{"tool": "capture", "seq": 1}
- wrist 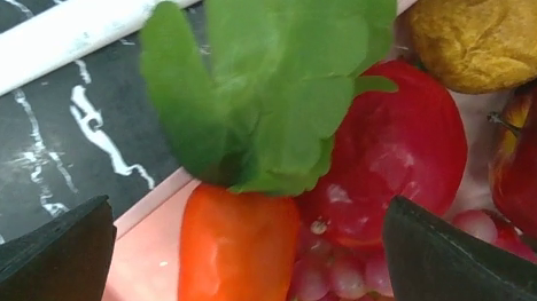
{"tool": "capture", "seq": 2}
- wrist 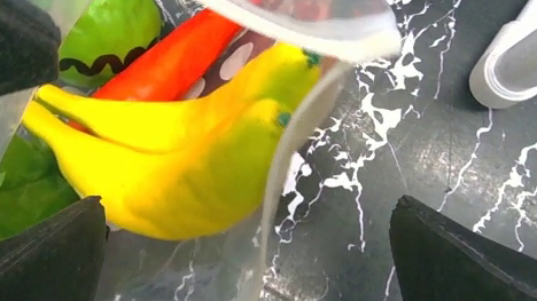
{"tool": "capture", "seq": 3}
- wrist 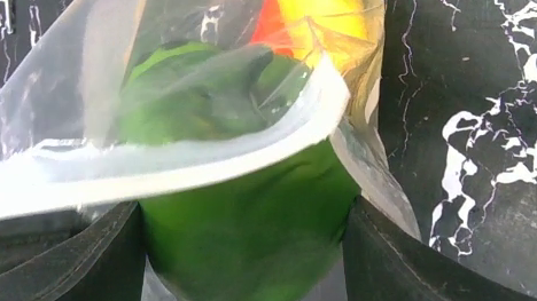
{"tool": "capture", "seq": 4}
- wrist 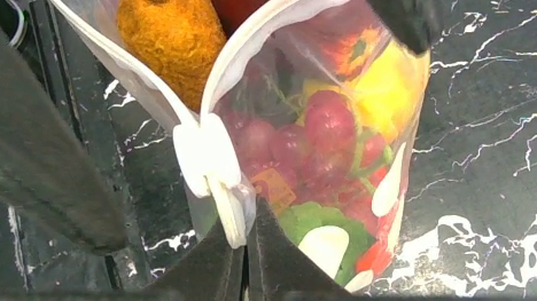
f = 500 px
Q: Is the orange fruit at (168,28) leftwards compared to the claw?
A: yes
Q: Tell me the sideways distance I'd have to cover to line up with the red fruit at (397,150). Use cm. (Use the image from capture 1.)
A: 5.1 right
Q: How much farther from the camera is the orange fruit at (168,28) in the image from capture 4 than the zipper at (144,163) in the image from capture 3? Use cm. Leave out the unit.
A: 7.1
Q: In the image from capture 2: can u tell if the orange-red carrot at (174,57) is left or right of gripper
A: left
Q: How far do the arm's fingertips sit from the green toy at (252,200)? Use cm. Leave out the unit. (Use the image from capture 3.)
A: 2.7
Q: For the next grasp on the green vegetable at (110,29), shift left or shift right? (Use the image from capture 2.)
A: left
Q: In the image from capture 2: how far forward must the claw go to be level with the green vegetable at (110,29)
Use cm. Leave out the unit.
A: 15.5
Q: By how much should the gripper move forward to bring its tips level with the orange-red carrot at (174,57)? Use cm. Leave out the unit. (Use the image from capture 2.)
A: 14.0
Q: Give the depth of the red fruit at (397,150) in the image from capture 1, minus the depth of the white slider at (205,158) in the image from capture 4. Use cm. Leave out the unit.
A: 6.4
